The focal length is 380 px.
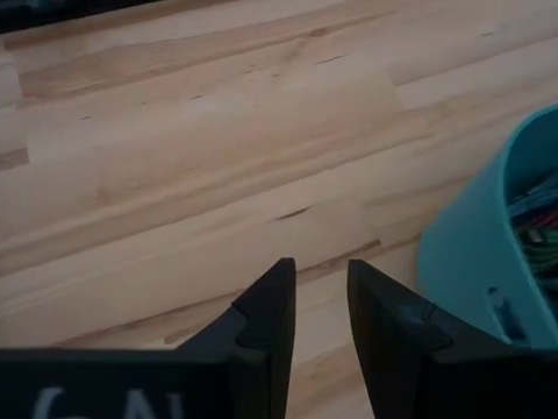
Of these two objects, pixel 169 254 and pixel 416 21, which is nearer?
pixel 169 254

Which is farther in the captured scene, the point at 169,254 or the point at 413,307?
the point at 169,254

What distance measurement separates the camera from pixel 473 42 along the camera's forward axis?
326mm

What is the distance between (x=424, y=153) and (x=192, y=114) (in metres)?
0.178

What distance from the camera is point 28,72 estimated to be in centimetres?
27.6

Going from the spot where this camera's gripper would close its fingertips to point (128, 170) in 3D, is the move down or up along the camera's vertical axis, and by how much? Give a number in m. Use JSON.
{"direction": "up", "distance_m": 0.047}

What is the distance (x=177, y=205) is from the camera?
0.843 ft

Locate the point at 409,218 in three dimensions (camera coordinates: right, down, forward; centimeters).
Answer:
(9.5, 0.6, 27.0)

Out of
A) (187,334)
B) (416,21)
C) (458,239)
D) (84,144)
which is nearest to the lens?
(458,239)

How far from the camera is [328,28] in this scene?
315 mm

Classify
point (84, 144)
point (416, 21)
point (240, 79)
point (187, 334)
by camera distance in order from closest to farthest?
point (187, 334), point (84, 144), point (240, 79), point (416, 21)

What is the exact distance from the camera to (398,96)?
30.1 cm

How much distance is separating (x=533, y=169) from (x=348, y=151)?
0.123 m

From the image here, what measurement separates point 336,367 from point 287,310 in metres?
0.179

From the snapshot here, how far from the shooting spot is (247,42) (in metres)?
0.302

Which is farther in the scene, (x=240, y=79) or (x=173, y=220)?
(x=240, y=79)

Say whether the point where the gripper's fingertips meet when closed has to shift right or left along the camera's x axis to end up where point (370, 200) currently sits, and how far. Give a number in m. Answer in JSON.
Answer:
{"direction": "right", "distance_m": 0.052}

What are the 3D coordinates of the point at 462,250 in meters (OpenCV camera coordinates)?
(0.094, 0.021, 0.189)

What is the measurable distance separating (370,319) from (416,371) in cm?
2.1

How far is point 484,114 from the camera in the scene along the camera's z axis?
303mm

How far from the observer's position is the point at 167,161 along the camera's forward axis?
266mm

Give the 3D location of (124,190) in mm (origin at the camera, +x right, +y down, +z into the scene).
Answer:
(-104, -13, 257)

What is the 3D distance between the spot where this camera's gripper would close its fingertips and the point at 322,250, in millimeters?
149

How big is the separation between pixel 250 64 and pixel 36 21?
15.9 centimetres

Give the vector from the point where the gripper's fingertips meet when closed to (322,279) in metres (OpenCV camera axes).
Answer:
(0.015, 0.027, 0.142)

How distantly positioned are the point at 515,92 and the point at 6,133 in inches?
15.54

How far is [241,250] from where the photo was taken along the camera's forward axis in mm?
252
